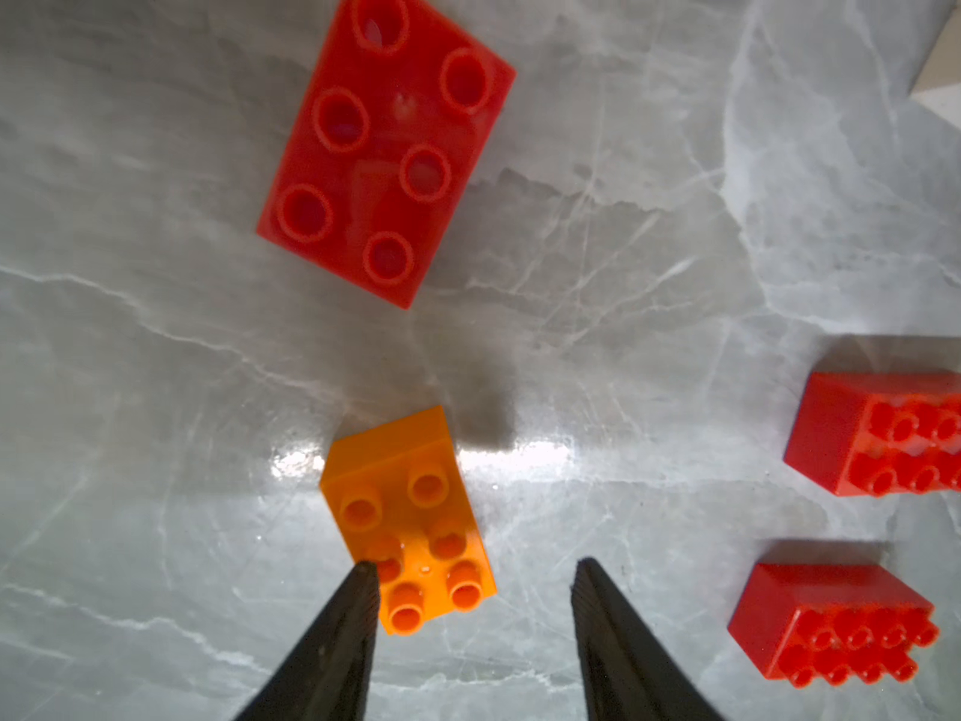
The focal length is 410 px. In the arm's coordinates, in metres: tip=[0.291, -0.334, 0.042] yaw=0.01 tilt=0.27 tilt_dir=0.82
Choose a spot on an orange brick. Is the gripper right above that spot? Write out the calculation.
Orange brick: at (405, 519)
Spot straight below the gripper: (468, 561)
Error right in the image ≈ -0.015 m
Error up in the image ≈ 0.012 m
Image right, in the arm's axes = (cos(yaw), sin(yaw)) = (cos(0.01), sin(0.01)) = (1.000, 0.010)
Image up, in the arm's axes = (-sin(yaw), cos(yaw)) = (-0.010, 1.000)
Move = error right × image right + error up × image up = -0.015 × (1.000, 0.010) + 0.012 × (-0.010, 1.000) = (-0.015, 0.012) m
Goal = tip + move = (0.291, -0.334) + (-0.015, 0.012) = (0.276, -0.322) m
Distance to move = √((-0.015)² + 0.012²) = 0.019 m
Lined up (within 0.02 m)? 0.019 < 0.02, so yes
